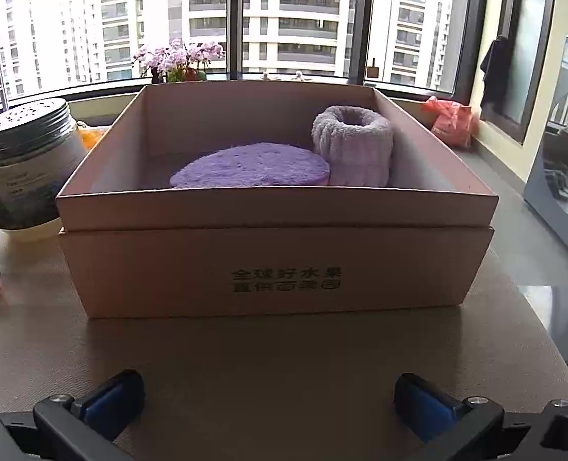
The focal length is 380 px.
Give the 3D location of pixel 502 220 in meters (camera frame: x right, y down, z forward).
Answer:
(0.880, -0.066, 1.380)

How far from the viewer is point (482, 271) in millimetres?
227

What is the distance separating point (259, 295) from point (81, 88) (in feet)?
7.550

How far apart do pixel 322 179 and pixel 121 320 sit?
14.5 cm

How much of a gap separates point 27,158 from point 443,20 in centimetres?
236.6

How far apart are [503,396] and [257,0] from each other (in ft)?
7.072

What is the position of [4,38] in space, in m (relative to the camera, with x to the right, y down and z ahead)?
(-1.667, -1.272, 1.690)

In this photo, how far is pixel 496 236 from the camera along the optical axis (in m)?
1.276

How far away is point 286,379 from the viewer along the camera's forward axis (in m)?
0.153

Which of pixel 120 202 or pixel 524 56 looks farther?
pixel 524 56

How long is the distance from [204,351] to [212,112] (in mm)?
213

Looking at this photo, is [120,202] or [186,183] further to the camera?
[186,183]

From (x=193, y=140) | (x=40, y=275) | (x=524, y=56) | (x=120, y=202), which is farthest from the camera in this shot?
(x=524, y=56)

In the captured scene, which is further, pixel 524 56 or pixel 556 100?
pixel 524 56

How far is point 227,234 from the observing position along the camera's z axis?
154mm

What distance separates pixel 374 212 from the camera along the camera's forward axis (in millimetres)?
159

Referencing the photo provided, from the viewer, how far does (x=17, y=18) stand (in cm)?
164.3

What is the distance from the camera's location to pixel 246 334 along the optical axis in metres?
0.172

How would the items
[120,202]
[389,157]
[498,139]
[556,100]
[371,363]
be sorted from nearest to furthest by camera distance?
1. [120,202]
2. [371,363]
3. [389,157]
4. [556,100]
5. [498,139]

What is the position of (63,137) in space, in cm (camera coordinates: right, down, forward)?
(-13.7, -6.3, 20.9)

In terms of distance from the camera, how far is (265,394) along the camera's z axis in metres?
0.146

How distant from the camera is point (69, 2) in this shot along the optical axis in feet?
5.495

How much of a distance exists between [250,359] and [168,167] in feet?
0.636
